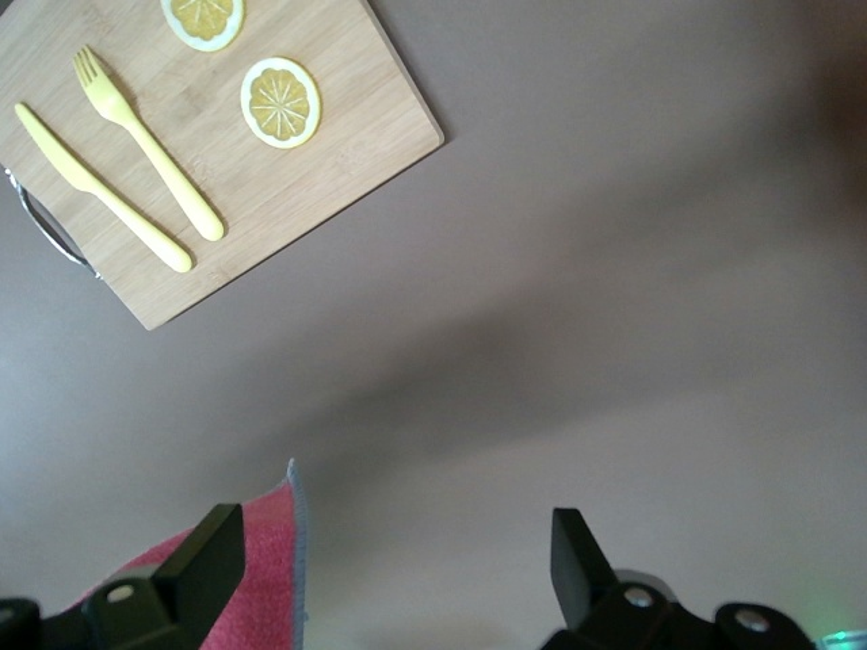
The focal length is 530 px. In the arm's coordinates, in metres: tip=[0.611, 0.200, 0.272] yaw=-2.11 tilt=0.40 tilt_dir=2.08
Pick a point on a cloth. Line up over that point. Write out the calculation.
Cloth: at (263, 561)
Going straight down, the gripper lands at: (492, 248)
Gap right in the picture ≈ -0.069 m
Gap up in the picture ≈ -0.060 m
Picture right, in the arm's axes = (cos(yaw), sin(yaw)) = (cos(-2.11), sin(-2.11)) = (-0.513, -0.858)
Picture up, in the arm's axes = (-sin(yaw), cos(yaw)) = (0.858, -0.513)
Move = gap right × picture right + gap up × picture up = -0.069 × (-0.513, -0.858) + (-0.060) × (0.858, -0.513) = (-0.016, 0.090) m
Target = tip + move = (0.611, 0.200) + (-0.016, 0.090) = (0.595, 0.290) m
Length of the move = √((-0.016)² + 0.090²) = 0.091 m
Lined up already (within 0.02 m)? 0.091 ≥ 0.02, so no
